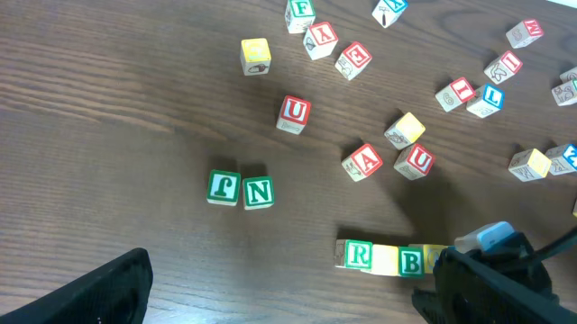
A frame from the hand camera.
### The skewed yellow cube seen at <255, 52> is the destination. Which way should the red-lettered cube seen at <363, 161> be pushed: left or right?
left

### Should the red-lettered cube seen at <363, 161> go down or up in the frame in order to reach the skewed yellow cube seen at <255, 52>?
up

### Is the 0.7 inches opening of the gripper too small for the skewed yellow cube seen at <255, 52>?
yes

